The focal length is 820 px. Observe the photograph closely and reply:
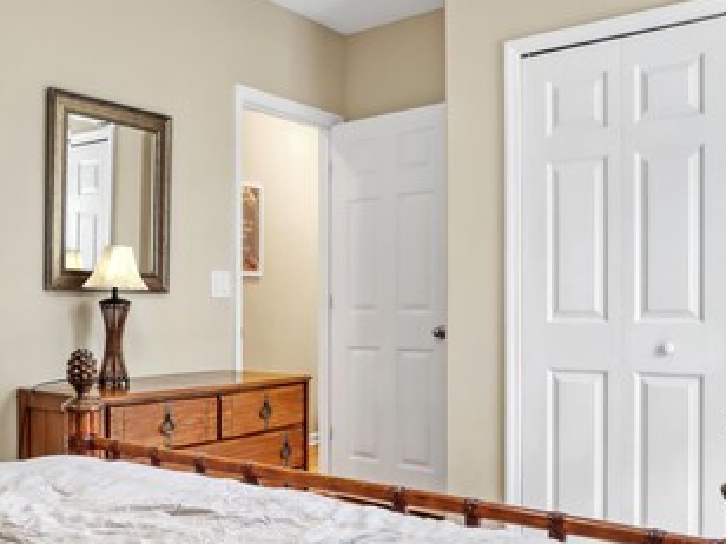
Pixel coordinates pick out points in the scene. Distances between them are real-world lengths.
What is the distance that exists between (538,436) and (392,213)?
58.2 inches

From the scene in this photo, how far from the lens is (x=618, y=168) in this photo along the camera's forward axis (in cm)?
320

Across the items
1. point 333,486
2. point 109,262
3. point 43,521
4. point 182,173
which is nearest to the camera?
point 43,521

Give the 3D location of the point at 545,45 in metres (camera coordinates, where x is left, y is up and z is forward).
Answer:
(-0.71, 0.90, 3.36)

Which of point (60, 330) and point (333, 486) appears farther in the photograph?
point (60, 330)

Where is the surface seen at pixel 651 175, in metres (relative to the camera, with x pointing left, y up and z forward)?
(-1.03, 0.35, 3.13)

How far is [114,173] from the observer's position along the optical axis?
3.32 m

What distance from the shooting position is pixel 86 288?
3101mm

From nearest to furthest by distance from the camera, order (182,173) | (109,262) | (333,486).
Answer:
(333,486) → (109,262) → (182,173)

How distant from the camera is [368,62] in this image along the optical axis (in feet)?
15.4

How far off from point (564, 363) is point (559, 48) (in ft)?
4.07

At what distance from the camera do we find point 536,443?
3.34 meters

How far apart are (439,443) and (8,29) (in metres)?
2.70

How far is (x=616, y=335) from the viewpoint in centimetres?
319

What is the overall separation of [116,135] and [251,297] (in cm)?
233

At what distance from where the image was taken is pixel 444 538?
4.29 feet

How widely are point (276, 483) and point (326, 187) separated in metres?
2.89

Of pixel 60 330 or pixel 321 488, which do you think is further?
pixel 60 330

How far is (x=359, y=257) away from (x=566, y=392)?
1.49 m

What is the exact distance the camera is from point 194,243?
3719 mm

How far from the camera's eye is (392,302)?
4286 mm

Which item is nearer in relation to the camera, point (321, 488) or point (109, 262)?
point (321, 488)

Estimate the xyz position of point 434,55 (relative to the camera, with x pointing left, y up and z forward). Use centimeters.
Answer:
(-36, 114, 441)
